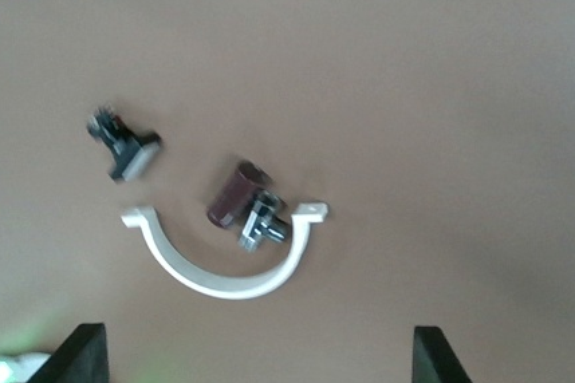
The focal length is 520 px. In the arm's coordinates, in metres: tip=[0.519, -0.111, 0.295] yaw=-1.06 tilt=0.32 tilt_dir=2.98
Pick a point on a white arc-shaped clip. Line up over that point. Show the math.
White arc-shaped clip: pixel (229, 288)
Going straight down, the gripper lands at: (350, 116)
Offset right in the picture ≈ -0.114 m
Offset up in the picture ≈ -0.178 m
Picture right, in the arm's axes = (cos(yaw), sin(yaw)) = (cos(-1.06), sin(-1.06)) = (0.489, -0.872)
Picture up, in the arm's axes = (-sin(yaw), cos(yaw)) = (0.872, 0.489)
Move = offset right * picture right + offset up * picture up = -0.114 * (0.489, -0.872) + (-0.178) * (0.872, 0.489) = (-0.211, 0.012) m
Target = tip + move = (0.519, -0.111) + (-0.211, 0.012) = (0.308, -0.099) m
Distance to move = sqrt((-0.211)^2 + 0.012^2) = 0.211 m
Lined up before the move (within 0.02 m)? 0.211 >= 0.02, so no
